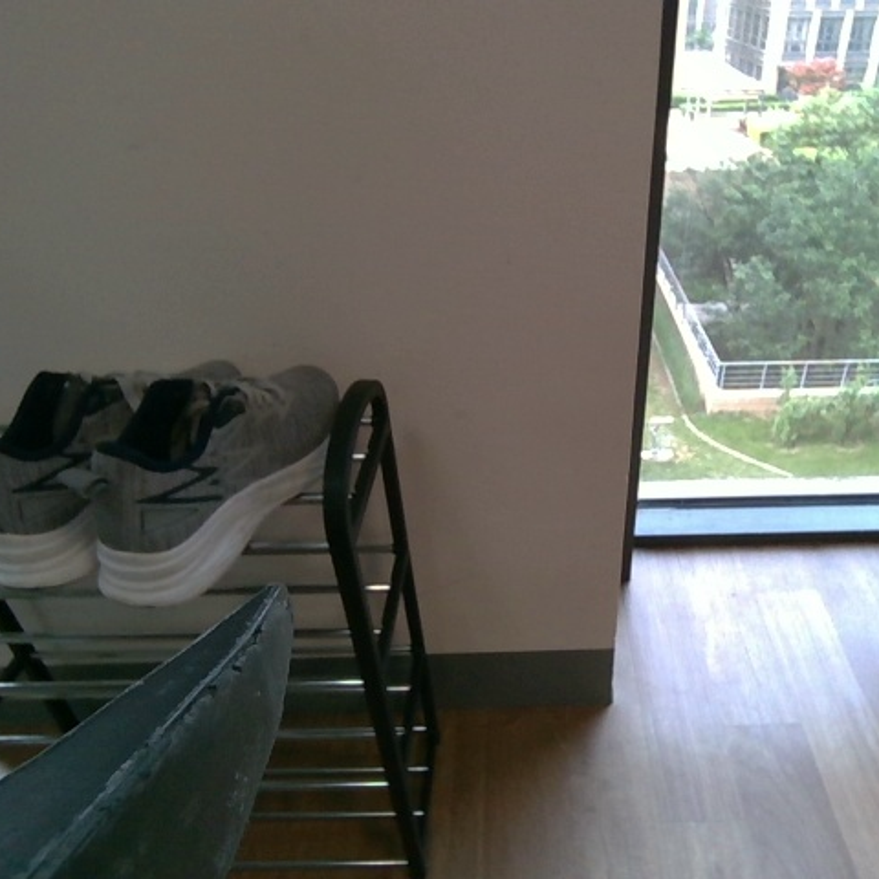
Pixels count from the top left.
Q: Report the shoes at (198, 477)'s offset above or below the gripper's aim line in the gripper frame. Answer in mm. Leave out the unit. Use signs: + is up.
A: -166
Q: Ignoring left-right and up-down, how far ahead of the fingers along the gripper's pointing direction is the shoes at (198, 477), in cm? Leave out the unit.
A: 29.5
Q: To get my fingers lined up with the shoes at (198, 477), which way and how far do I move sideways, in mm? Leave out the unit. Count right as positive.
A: -214
